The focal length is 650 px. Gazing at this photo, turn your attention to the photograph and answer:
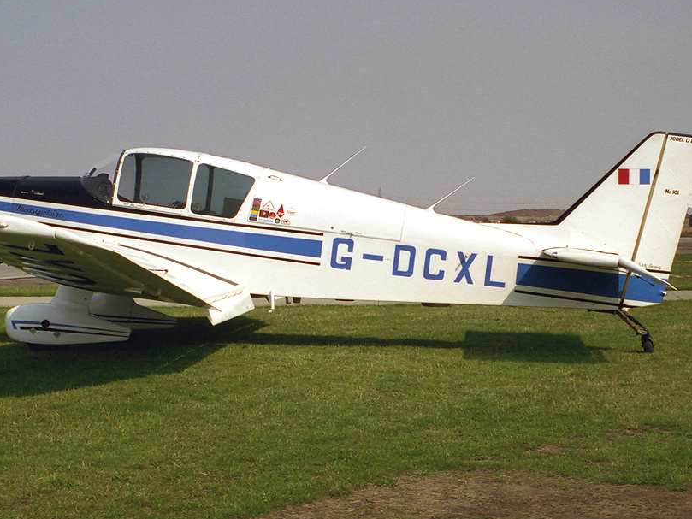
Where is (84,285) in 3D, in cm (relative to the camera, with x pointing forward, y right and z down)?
(761, -313, 31)

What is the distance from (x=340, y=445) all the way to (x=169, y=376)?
9.29ft

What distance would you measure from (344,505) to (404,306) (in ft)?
29.2

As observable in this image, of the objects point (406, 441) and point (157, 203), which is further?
point (157, 203)

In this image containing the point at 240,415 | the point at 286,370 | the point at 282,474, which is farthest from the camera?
the point at 286,370

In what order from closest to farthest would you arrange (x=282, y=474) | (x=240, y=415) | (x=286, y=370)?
(x=282, y=474), (x=240, y=415), (x=286, y=370)

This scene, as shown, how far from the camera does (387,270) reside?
27.2ft

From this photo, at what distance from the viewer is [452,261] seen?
27.0ft

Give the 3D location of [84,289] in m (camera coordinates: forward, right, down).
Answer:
(7.90, -3.25, 0.37)

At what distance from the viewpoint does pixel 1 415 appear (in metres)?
5.66

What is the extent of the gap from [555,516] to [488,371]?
140 inches

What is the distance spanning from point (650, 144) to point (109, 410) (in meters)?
6.66

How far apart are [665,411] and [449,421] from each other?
194cm

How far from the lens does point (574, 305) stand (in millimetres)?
8030

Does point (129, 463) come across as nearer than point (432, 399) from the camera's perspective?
Yes

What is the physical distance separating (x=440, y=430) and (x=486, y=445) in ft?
1.53

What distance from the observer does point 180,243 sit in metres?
8.38

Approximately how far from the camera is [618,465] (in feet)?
15.2

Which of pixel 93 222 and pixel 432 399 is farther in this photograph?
pixel 93 222

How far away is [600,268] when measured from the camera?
788cm

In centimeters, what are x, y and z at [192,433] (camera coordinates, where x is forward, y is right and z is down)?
(527, -127, 143)

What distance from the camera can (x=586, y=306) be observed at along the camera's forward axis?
804 cm

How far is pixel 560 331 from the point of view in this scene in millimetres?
9880
